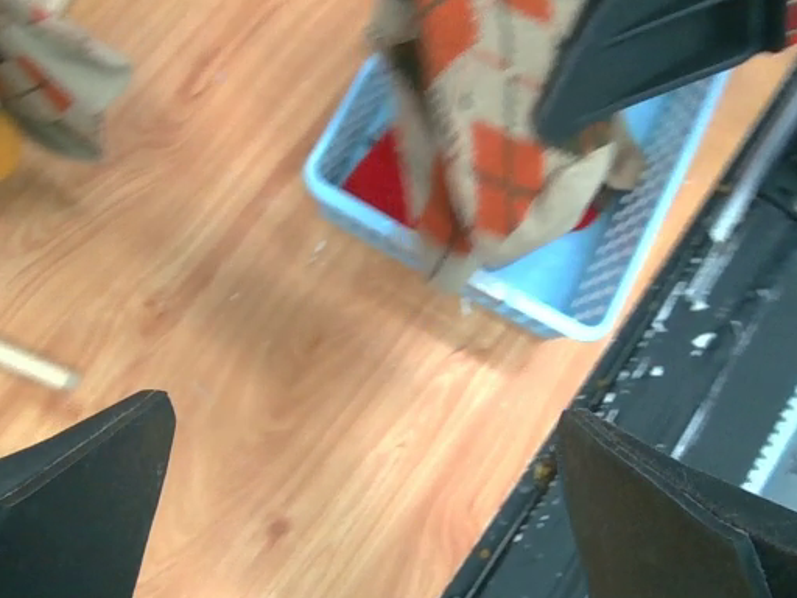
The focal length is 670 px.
**Please report the left/right offset of the blue basket near (559, 290) from the gripper. A rough figure will do.**
Right 14 cm.

**distance from camera to the blue basket near (559, 290)? A rough figure will do.**
49 cm.

